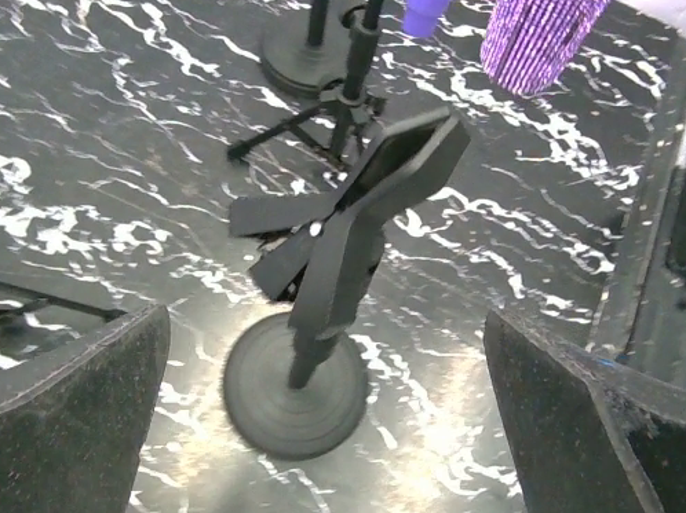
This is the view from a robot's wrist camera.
By my estimate, pixel [378, 72] is 22 in from the camera.
In this photo, of pixel [276, 387] and pixel [445, 66], the one closer to the camera is pixel [276, 387].
The distance from the camera to pixel [153, 248] is 17 in.
The depth at pixel [372, 187] is 6 in.
When pixel [463, 278] and pixel [441, 140] are compared by distance to the camera, the closer is pixel [441, 140].
